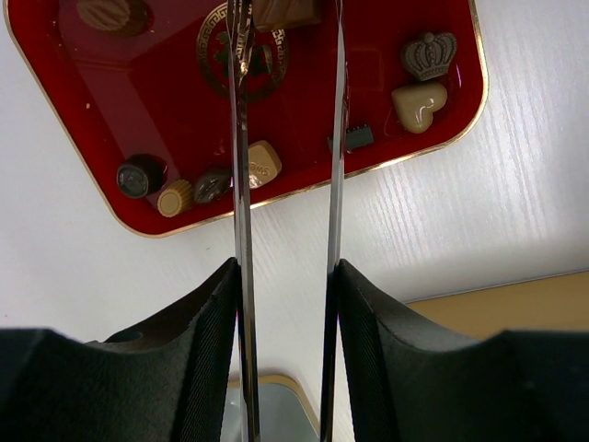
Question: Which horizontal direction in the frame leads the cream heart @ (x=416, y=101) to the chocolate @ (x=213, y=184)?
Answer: left

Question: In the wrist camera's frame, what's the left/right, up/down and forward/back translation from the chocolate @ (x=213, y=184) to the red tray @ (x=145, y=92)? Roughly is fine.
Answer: left 4 cm, then up 6 cm, then back 0 cm

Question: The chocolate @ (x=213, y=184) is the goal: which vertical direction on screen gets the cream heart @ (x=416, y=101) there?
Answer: down

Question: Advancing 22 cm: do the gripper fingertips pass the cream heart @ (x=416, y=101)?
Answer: yes

